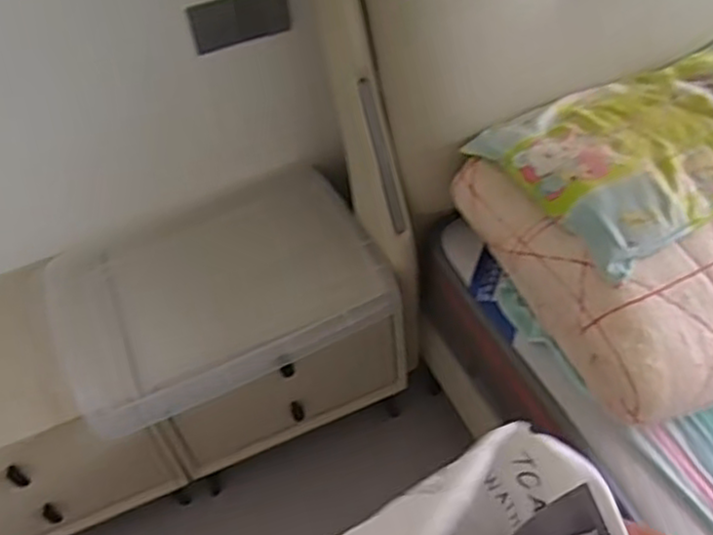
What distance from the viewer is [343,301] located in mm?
1216

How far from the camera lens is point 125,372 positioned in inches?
47.45

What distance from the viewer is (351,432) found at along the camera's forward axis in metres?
1.56

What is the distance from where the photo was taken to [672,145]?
40.41 inches

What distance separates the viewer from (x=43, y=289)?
4.144ft

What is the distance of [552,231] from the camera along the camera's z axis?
1.00m

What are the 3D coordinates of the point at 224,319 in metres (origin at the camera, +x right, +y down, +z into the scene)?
(-0.230, 0.091, 1.267)

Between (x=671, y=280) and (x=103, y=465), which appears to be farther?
(x=103, y=465)

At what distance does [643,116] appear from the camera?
1074 mm

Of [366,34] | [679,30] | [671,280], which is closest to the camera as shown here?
[671,280]

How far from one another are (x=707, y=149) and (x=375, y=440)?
90.2 centimetres

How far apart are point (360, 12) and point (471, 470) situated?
77.4cm

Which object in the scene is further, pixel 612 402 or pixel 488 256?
pixel 488 256

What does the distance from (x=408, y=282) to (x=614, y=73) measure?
0.49 m

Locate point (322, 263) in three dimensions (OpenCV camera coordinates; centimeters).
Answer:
(-6.1, -0.8, 130.2)

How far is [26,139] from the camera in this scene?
1.72 m

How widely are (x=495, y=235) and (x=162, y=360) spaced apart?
0.59 meters

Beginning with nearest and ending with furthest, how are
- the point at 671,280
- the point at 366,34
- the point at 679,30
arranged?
the point at 671,280 → the point at 366,34 → the point at 679,30

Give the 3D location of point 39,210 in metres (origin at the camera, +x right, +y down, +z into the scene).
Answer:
(-0.778, -0.140, 1.778)

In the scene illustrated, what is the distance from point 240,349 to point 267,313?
0.08m

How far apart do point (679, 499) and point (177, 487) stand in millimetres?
883

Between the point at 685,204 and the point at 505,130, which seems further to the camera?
the point at 505,130

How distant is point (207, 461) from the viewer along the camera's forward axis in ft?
4.56
